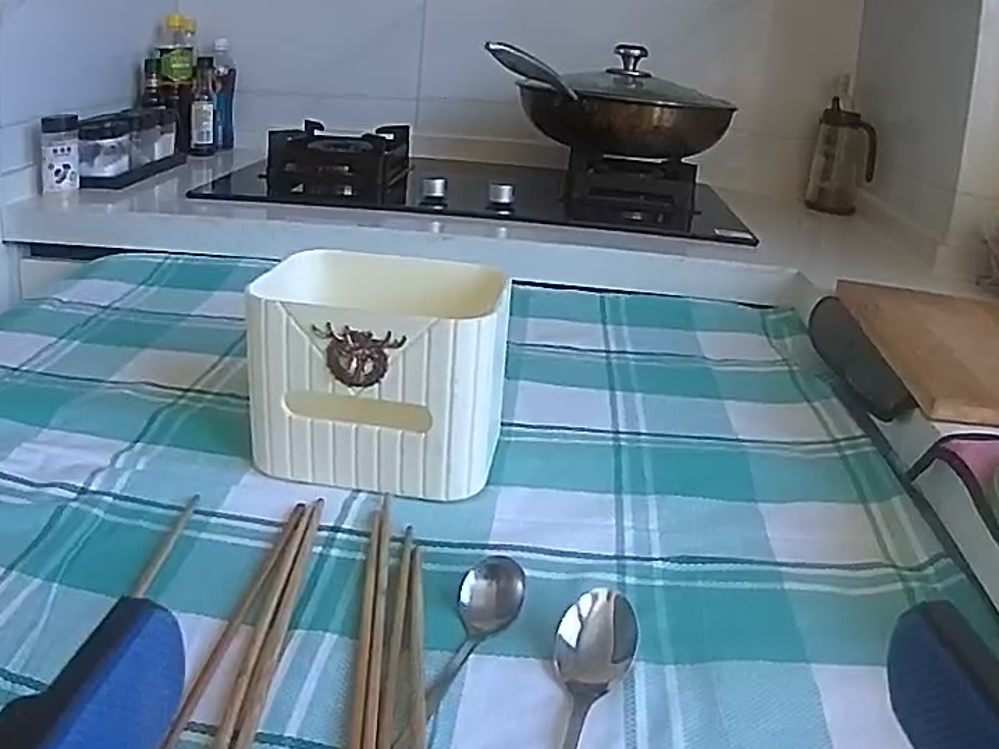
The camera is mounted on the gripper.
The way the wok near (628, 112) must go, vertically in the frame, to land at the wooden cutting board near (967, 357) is down.
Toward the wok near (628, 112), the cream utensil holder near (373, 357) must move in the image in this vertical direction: up.
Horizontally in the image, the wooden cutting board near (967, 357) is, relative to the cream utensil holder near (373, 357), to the right.
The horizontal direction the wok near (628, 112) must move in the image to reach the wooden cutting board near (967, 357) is right.
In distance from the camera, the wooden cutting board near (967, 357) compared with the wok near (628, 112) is closer.
